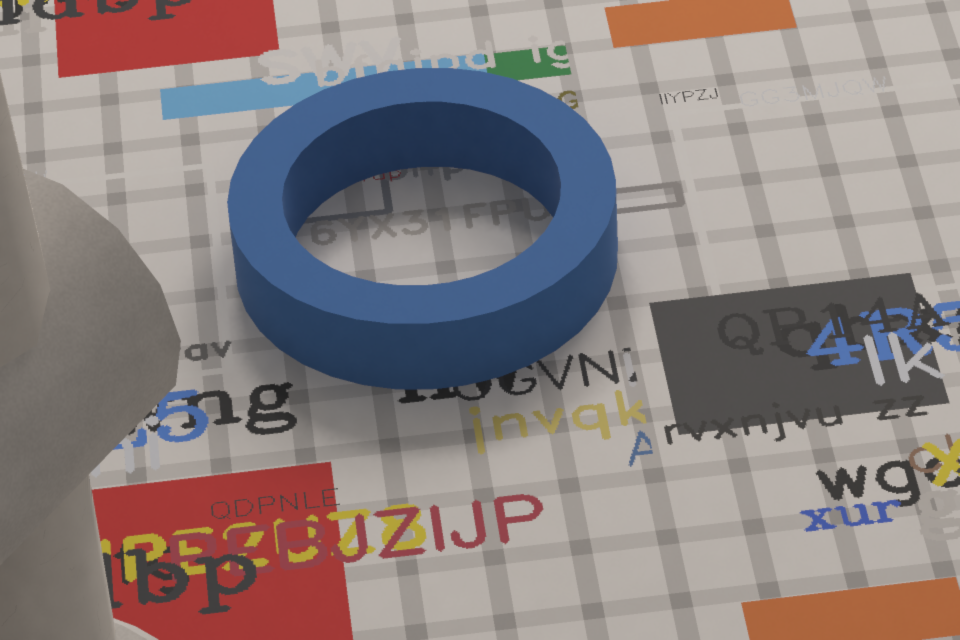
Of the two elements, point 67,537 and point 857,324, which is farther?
point 857,324

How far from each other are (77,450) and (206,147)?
306 millimetres

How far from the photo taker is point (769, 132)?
3.511ft

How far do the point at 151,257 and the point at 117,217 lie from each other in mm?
20

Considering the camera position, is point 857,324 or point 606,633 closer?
point 606,633

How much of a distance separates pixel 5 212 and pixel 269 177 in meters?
0.284

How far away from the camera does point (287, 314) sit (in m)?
1.000

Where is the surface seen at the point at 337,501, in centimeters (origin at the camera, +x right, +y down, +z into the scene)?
(-3.7, 4.7, 97.1)

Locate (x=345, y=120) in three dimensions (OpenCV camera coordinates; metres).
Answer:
(-0.037, -0.055, 1.046)

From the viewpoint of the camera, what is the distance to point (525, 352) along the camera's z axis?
3.283 feet

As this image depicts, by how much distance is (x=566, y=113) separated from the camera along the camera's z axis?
1043mm

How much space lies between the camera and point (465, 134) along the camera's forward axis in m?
1.056

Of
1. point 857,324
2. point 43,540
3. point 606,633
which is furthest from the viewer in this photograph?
point 857,324

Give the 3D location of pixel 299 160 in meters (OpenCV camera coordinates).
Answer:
(-0.050, -0.044, 1.037)

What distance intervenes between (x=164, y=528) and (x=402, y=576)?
6.5 cm

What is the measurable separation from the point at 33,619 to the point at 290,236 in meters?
0.223

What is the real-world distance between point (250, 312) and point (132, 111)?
98mm

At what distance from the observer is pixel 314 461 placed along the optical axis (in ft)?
3.222

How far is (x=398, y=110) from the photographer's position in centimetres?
105.1

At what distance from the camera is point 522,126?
1.040 metres

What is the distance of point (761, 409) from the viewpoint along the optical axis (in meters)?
0.988

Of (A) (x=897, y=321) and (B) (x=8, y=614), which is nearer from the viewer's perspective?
(B) (x=8, y=614)

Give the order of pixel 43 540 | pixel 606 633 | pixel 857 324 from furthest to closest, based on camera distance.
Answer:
pixel 857 324 > pixel 606 633 > pixel 43 540
